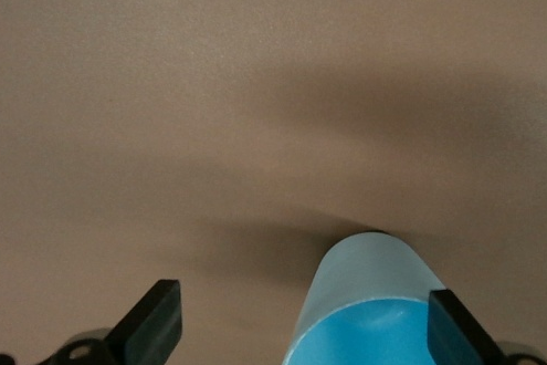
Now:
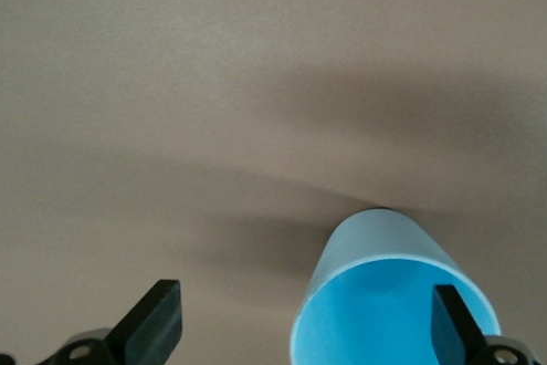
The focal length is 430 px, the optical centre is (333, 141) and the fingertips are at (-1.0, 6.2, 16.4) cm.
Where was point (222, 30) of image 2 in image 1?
[212, 42]
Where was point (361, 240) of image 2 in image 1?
[355, 265]
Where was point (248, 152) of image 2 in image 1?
[241, 157]
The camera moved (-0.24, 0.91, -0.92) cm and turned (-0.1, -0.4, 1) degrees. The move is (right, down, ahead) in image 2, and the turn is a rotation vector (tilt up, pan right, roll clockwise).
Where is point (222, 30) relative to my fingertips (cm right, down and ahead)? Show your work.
Same point in image 1: (212, 42)
Lens distortion: small
Without the rotation = (212, 42) rotated by (0.1, 0.4, -1) degrees = (213, 44)
Disparity in y = 44 - 30 = 14 px
Pixels from centre = 44 - 141 = -97 px
Depth = (focal length × move down - pixels from centre × move ahead) / disparity = (430 × 0.91 - (-97) × (-0.92)) / 14 = (391.3 - 89.24) / 14 = 302.06 / 14 = 21.6 cm
Right of the camera = (x - centre x) × depth / focal length = (222 - 333) × 21.6 / 430 = -5.6 cm
Down from the camera = (y - centre y) × depth / focal length = (30 - 141) × 21.6 / 430 = -5.6 cm
Offset = (right, down, depth) - fingertips = (-5.6, -5.6, 21.6) - (-1.0, 6.2, 16.4) = (-4.6, -11.8, 5.2) cm
Is that point where the fingertips would close? no
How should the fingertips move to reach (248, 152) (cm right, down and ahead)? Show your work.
Same point in image 1: (241, 157)
Lens distortion: small
Without the rotation = (241, 157) rotated by (0.1, 0.4, -1) degrees = (244, 158)
Disparity in y = 158 - 152 = 6 px, too small to triangulate
Depth by eye ≈ 22.7 cm
Right of the camera = (x - centre x) × depth / focal length = (248 - 333) × 22.7 / 430 = -4.5 cm
Down from the camera = (y - centre y) × depth / focal length = (152 - 141) × 22.7 / 430 = 0.6 cm
Offset = (right, down, depth) - fingertips = (-4.5, 0.6, 22.7) - (-1.0, 6.2, 16.4) = (-3.5, -5.6, 6.3) cm
Is that point where the fingertips would close? no
